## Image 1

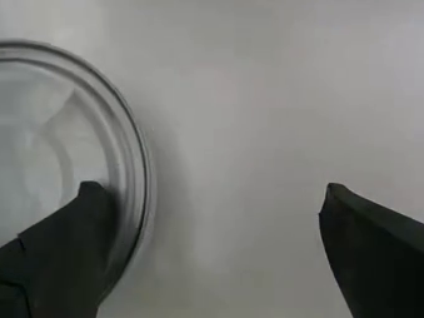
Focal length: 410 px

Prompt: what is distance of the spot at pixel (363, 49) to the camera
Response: Approximately 13.9 cm.

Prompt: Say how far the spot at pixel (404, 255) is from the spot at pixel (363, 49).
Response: Approximately 8.5 cm.

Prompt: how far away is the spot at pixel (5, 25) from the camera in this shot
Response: Approximately 12.8 cm.

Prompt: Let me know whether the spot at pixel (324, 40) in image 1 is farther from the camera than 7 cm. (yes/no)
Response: Yes.

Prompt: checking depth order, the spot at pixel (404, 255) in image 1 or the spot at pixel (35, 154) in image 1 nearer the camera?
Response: The spot at pixel (404, 255) in image 1.

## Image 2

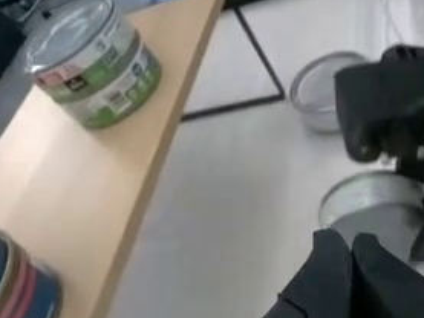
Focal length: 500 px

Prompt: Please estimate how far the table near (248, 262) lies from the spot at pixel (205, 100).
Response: Approximately 26.6 cm.

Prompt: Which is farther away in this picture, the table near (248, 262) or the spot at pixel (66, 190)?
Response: The table near (248, 262).

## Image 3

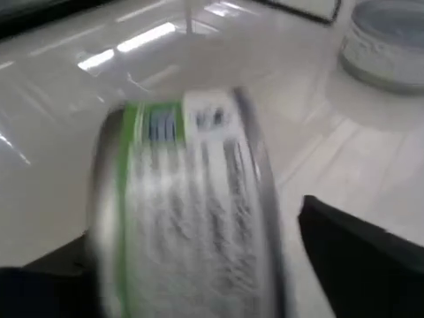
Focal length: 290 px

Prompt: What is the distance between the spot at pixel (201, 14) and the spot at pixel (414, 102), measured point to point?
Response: Approximately 21.3 cm.

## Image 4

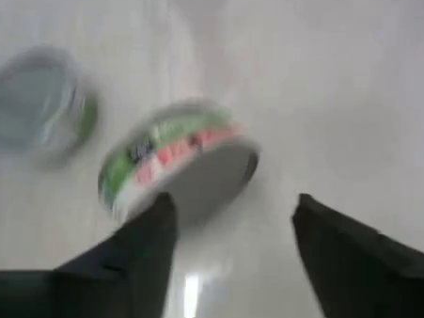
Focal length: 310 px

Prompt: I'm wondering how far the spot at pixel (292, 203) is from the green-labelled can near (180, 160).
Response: Approximately 9.8 cm.

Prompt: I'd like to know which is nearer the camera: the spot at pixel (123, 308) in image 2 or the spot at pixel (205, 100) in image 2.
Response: The spot at pixel (123, 308) in image 2.

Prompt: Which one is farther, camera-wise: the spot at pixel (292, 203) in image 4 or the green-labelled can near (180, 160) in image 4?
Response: The spot at pixel (292, 203) in image 4.

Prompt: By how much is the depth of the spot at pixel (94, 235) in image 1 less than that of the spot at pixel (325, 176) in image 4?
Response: 11.5 cm.

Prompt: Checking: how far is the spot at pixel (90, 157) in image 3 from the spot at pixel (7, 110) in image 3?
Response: Approximately 8.4 cm.

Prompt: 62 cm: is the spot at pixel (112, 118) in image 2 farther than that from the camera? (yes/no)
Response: No.

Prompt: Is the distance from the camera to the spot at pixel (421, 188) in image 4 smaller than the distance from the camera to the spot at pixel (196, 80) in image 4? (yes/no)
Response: Yes.

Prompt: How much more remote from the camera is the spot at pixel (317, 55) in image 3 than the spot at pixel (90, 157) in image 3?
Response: Approximately 8.2 cm.

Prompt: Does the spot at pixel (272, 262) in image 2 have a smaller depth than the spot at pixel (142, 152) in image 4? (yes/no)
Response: No.

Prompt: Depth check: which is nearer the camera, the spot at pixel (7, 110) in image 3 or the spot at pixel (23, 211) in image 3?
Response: The spot at pixel (23, 211) in image 3.

